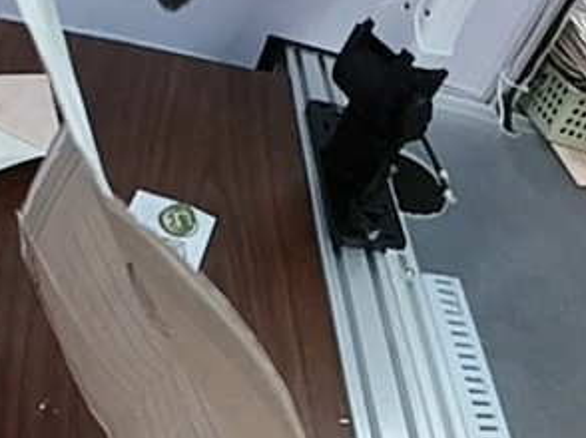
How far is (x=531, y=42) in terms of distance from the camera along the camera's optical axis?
0.780m

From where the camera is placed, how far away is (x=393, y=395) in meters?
0.469

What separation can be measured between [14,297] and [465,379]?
0.337 meters

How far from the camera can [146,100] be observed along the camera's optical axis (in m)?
0.620

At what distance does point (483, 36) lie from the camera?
2.570 feet

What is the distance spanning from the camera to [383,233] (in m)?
0.580

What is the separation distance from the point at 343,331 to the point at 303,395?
69 mm

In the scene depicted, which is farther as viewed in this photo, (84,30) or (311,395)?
(84,30)

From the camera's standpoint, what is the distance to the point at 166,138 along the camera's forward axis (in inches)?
23.20

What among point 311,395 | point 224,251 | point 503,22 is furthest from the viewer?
point 503,22

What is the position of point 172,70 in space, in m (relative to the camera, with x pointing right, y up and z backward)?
(-0.124, 0.151, -0.669)

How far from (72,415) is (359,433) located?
189 mm

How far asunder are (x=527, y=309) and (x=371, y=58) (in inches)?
10.46

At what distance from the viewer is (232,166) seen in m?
0.593

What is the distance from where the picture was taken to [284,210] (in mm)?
574

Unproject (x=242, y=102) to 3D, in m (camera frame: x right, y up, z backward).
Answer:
(-0.051, 0.117, -0.666)

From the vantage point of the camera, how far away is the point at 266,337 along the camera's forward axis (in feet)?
1.550

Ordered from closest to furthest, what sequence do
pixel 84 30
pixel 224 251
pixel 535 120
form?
pixel 224 251
pixel 84 30
pixel 535 120

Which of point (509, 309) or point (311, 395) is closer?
point (311, 395)

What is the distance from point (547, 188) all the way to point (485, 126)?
11.1cm

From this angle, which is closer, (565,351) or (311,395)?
(311,395)

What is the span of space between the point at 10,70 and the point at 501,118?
0.582 meters

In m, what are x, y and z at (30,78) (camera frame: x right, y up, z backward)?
(-0.245, 0.129, -0.584)
